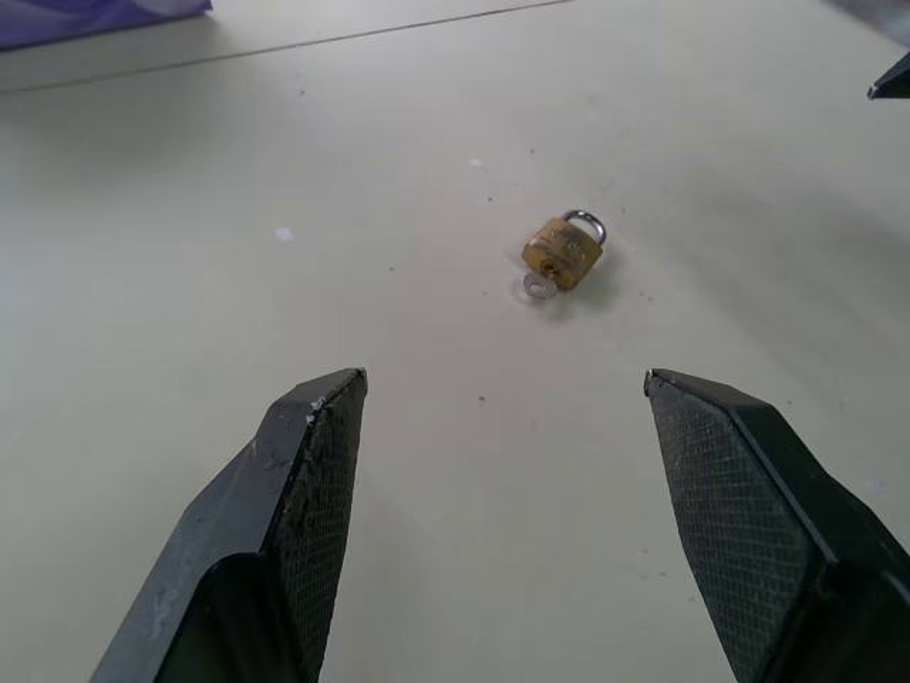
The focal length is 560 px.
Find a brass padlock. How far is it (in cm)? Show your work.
Location: (560, 255)
Endpoints: (537, 232), (583, 275)
Apparent size = √((583 − 537)² + (275 − 232)²) = 63 px
Actual size ≈ 2.3 cm
Distance = focal length × actual size ÷ apparent size = 560 × 2.3 ÷ 63 = 20.4 cm
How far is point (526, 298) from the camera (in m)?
0.20
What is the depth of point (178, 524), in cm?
6.3
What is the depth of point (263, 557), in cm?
5.8
